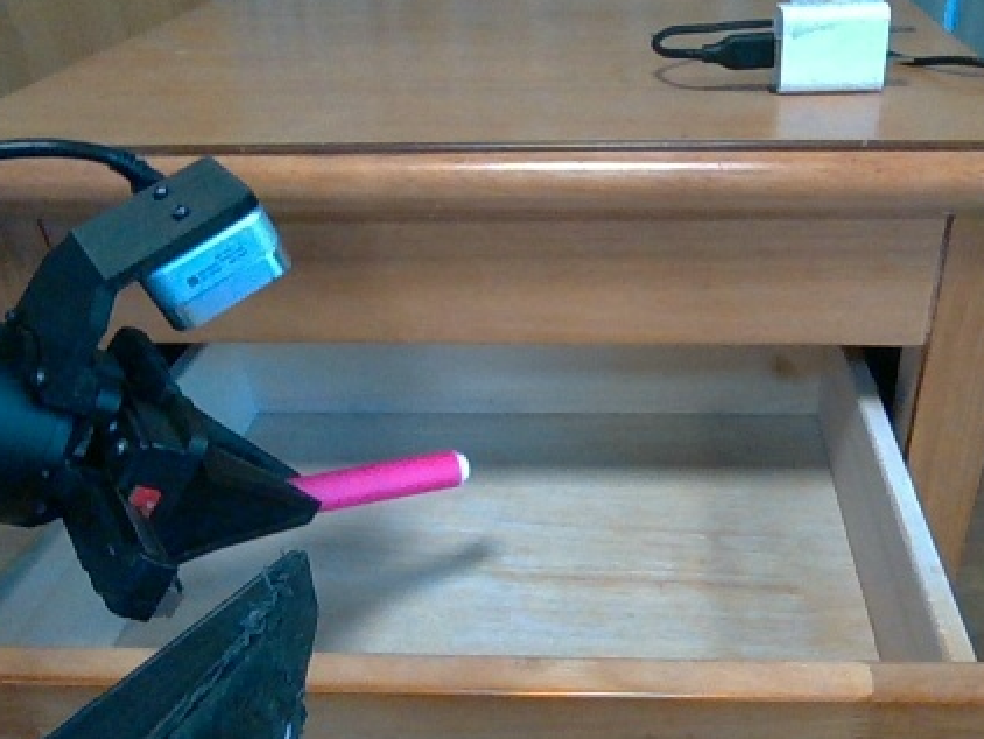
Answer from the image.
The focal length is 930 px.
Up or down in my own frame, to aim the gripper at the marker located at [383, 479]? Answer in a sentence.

To aim directly at the marker located at [383, 479], the end effector must shift, in its own frame, down.

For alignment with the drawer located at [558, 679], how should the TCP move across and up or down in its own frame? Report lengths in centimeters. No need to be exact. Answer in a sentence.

The sideways and vertical offset from the gripper's axis to the drawer located at [558, 679] is 2 centimeters left and 13 centimeters down.

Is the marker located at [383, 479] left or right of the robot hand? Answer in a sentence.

From the hand's current position, the marker located at [383, 479] is to the left.

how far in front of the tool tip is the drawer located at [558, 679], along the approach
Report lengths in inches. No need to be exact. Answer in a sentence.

Only counting the approach direction, the drawer located at [558, 679] is forward of the fingertip plane by 4 inches.

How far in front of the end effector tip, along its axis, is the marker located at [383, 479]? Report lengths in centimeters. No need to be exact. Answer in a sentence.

Along where the gripper points, the separation between its tips and the marker located at [383, 479] is 22 centimeters.

